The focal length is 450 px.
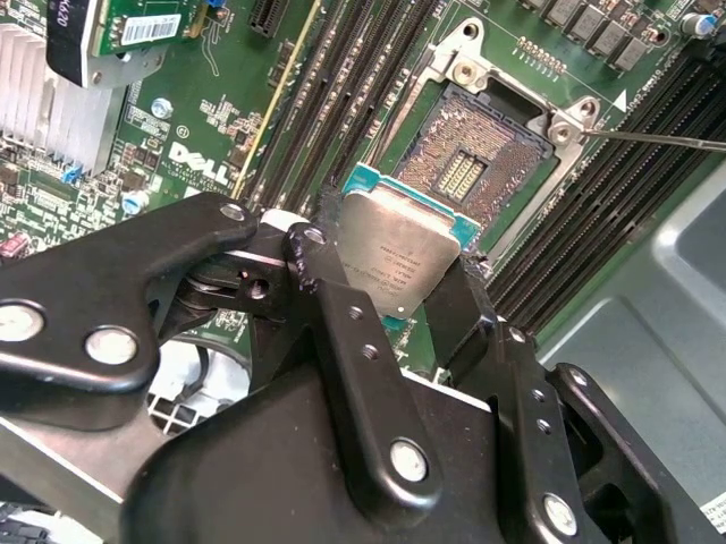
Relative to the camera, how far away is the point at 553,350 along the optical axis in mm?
229

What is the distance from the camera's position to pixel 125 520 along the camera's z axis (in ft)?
0.167

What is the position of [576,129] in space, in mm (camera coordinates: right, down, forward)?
(84, -55, 174)

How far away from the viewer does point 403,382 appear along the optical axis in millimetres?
76

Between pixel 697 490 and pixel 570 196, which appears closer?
pixel 697 490

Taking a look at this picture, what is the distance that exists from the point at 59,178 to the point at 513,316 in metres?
0.221

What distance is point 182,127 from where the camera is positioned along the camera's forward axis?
0.606 ft

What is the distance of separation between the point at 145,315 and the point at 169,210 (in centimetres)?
3.4

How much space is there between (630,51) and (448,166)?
0.246 ft

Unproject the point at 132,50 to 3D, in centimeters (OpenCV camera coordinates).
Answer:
(-6.3, -6.1, 12.3)

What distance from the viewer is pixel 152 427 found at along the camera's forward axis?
6.4 cm

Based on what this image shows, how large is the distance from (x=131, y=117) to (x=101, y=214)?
0.165ft

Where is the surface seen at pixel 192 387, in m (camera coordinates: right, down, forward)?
(-0.101, 0.070, 0.268)

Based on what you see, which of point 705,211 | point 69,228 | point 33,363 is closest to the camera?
point 33,363

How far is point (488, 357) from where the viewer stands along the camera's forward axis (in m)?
0.114

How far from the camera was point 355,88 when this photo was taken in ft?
0.565

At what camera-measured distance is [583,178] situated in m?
0.186

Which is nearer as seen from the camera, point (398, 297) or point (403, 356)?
point (398, 297)

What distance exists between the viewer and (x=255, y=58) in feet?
0.560

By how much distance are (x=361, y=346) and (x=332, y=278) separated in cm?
2.4

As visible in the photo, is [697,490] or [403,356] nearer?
[697,490]

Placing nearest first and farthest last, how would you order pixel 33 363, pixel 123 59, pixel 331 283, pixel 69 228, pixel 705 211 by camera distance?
1. pixel 33 363
2. pixel 331 283
3. pixel 123 59
4. pixel 705 211
5. pixel 69 228
